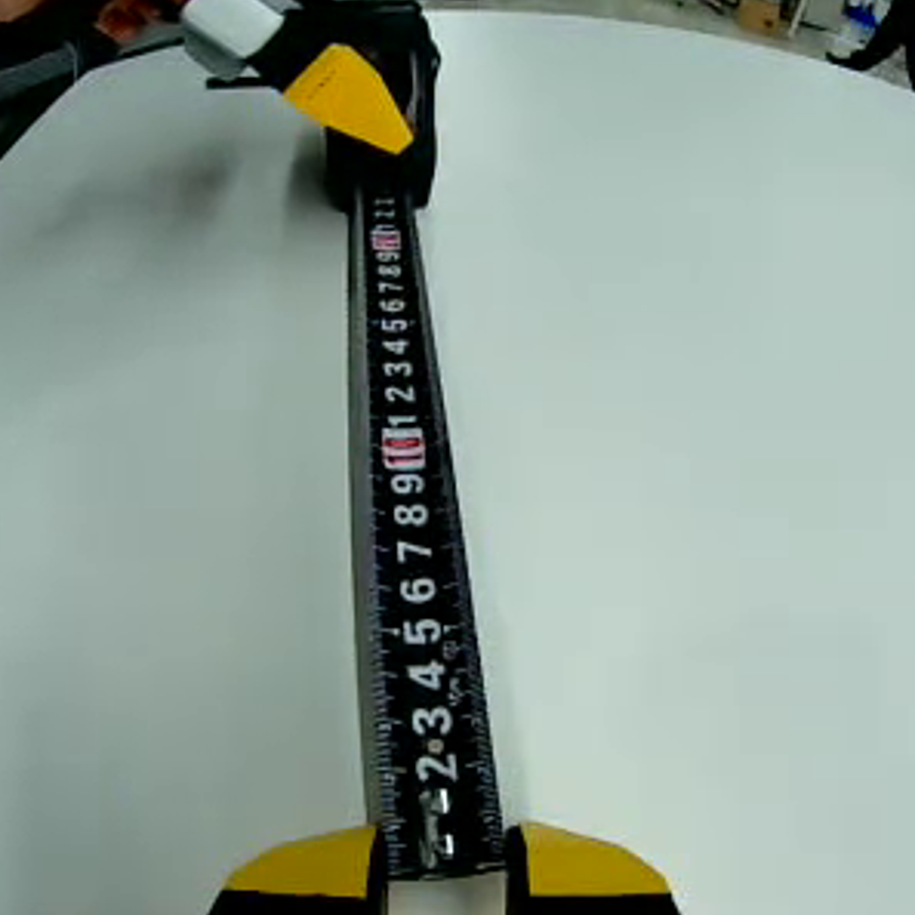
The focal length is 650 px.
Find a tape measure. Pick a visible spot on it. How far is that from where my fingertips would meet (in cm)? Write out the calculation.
Where the fingertips would meet: at (470, 804), depth: about 12.5 cm
Tape measure: at (439, 821), depth: about 10.8 cm
Ahead = object depth - fingertip depth = 10.8 - 12.5 = -1.7 cm
Right of the fingertips: about -0.6 cm
Down from the fingertips: about -0.5 cm
Straight-line distance = sqrt(ahead^2 + right^2 + down^2) = sqrt((-1.7)^2 + (-0.6)^2 + (-0.5)^2) = 1.9 cm
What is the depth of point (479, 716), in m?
0.121
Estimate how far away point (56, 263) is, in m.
0.244
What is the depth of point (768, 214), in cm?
26.7
